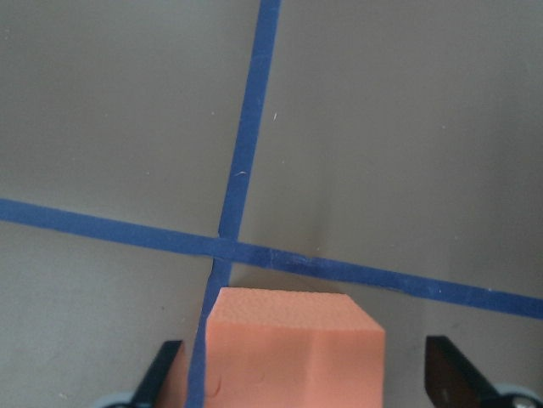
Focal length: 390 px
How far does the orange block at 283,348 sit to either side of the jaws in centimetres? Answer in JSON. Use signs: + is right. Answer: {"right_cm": -0.8}
